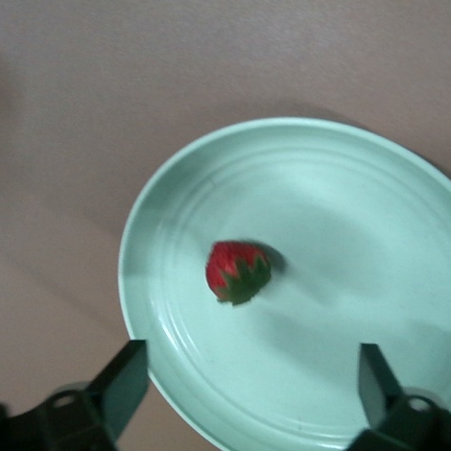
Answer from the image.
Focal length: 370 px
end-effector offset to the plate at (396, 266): right: 3 inches, up: 2 inches, forward: 1 inch
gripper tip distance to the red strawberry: 2 inches
